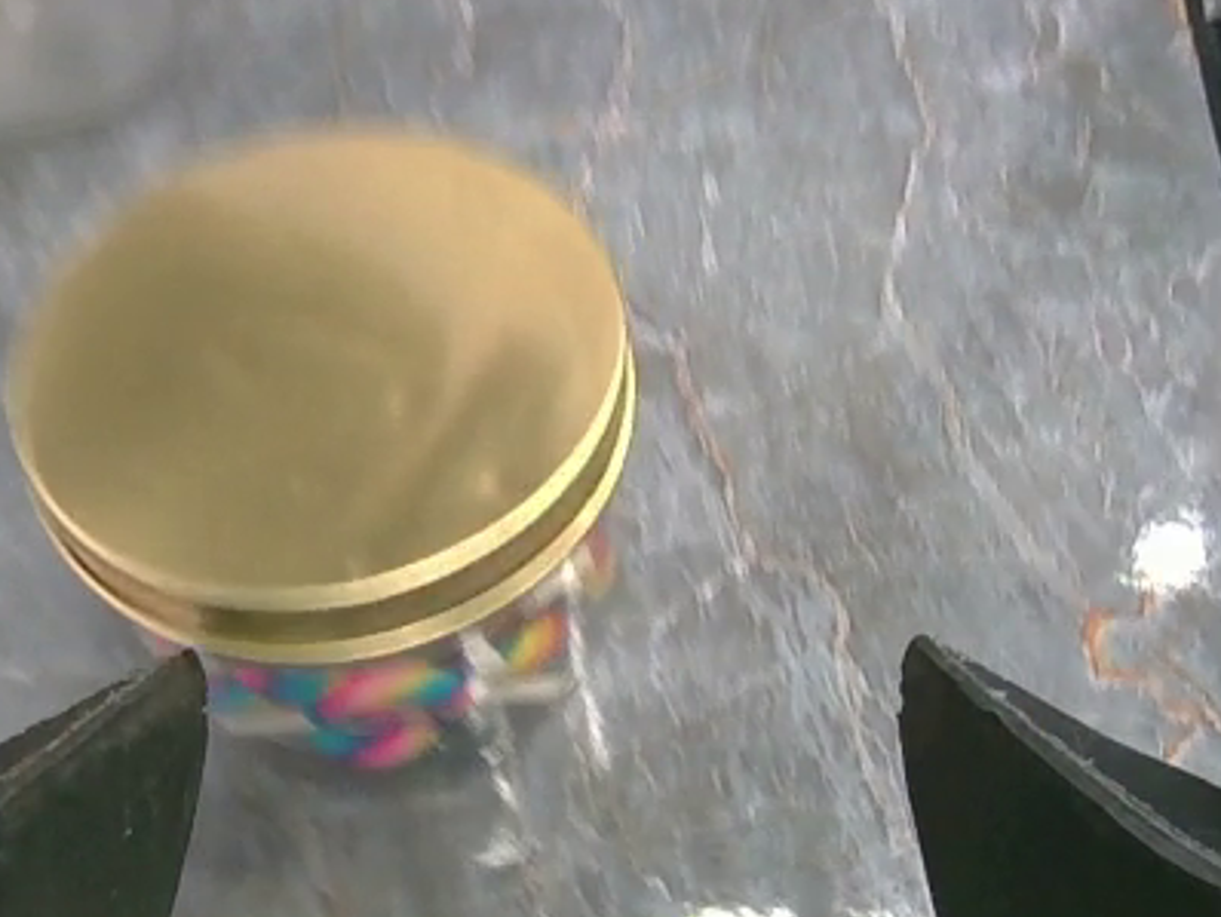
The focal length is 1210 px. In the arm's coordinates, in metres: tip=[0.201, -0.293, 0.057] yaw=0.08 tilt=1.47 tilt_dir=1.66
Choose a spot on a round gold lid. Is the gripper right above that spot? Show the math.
Round gold lid: at (326, 369)
Spot straight below the gripper: (583, 822)
Offset right in the image ~ -0.026 m
Offset up in the image ~ 0.034 m
Image right, in the arm's axes = (cos(yaw), sin(yaw)) = (cos(0.08), sin(0.08)) = (0.997, 0.080)
Image up, in the arm's axes = (-sin(yaw), cos(yaw)) = (-0.080, 0.997)
Move = offset right * image right + offset up * image up = -0.026 * (0.997, 0.080) + 0.034 * (-0.080, 0.997) = (-0.029, 0.032) m
New position = tip + move = (0.201, -0.293) + (-0.029, 0.032) = (0.172, -0.261) m
Distance to move = sqrt((-0.029)**2 + 0.032**2) = 0.043 m
Lined up (within 0.02 m)? 0.043 >= 0.02, so no
